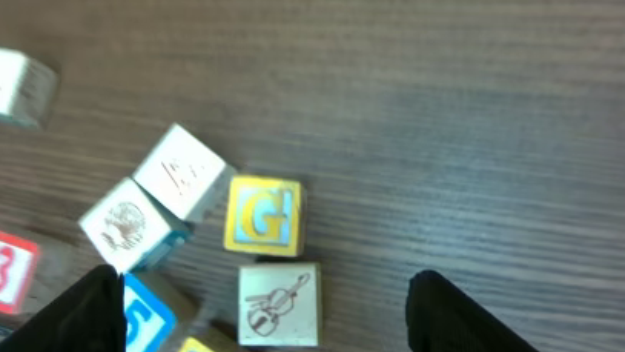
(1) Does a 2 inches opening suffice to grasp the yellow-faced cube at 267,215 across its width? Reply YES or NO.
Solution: YES
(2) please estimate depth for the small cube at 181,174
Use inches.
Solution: 8.4 inches
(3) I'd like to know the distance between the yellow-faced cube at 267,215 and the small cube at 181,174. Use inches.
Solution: 1.6 inches
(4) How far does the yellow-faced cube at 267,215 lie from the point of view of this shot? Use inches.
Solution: 8.0 inches
